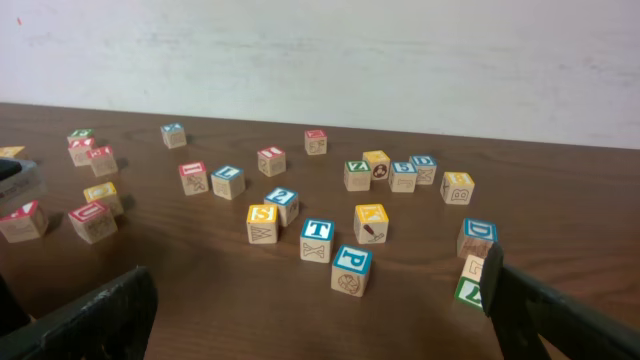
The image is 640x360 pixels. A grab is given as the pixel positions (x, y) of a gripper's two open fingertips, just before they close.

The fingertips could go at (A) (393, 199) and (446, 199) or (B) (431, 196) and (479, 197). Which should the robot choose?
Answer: B

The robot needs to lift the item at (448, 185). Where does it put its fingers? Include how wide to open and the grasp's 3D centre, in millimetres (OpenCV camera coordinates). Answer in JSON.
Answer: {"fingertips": [[429, 191], [479, 198]], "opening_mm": 64, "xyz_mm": [180, 21, 423]}

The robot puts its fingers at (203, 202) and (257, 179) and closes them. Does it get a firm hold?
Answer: Yes

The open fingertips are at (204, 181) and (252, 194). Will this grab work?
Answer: No

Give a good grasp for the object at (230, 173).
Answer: [[206, 201], [247, 175]]

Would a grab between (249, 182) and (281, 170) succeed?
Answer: No

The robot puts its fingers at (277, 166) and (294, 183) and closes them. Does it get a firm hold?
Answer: No

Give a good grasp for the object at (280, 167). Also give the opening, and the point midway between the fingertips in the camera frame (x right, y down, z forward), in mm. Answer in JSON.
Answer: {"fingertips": [[258, 177], [291, 161]], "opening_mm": 63, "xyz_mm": [-59, -14, 468]}

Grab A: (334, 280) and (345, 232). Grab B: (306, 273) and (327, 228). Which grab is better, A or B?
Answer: B

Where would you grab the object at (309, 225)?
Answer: [[293, 244], [343, 252]]

